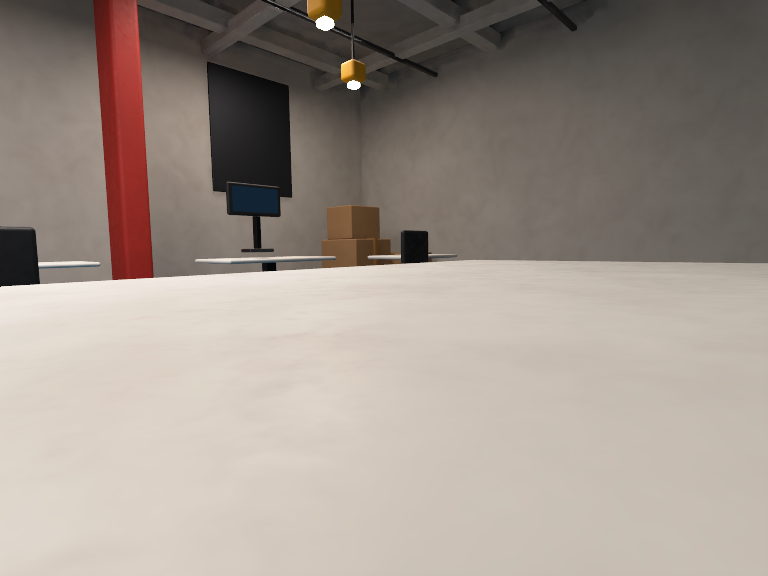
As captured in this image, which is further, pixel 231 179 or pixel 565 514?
pixel 231 179

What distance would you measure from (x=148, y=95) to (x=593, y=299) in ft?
22.900

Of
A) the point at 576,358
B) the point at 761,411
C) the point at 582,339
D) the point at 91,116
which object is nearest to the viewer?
the point at 761,411

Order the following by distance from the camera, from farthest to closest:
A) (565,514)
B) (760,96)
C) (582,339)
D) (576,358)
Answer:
1. (760,96)
2. (582,339)
3. (576,358)
4. (565,514)

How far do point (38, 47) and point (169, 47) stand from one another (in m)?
1.569

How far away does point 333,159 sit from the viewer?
8497 millimetres

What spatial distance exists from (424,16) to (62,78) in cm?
472.6

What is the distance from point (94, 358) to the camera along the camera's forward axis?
34.5cm

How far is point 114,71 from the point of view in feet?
15.548

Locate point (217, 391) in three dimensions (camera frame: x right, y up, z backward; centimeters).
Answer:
(-9.7, -6.1, -26.1)

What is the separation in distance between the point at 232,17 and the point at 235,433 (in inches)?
283.66

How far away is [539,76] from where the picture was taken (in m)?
6.431

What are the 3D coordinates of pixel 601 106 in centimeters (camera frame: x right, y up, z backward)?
(287.6, 240.0, -590.0)

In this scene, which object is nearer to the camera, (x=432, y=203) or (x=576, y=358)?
(x=576, y=358)

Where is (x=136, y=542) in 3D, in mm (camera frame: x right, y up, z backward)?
(-71, -73, -127)

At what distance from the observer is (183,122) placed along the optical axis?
6440 millimetres

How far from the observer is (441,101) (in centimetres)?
760.9

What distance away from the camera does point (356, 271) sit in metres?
1.524

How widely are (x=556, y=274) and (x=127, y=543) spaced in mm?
1244

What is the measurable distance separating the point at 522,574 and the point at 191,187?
7.238 metres

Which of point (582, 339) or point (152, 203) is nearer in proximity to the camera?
point (582, 339)

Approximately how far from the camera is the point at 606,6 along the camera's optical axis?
576.8 cm

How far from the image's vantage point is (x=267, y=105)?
737.9 centimetres
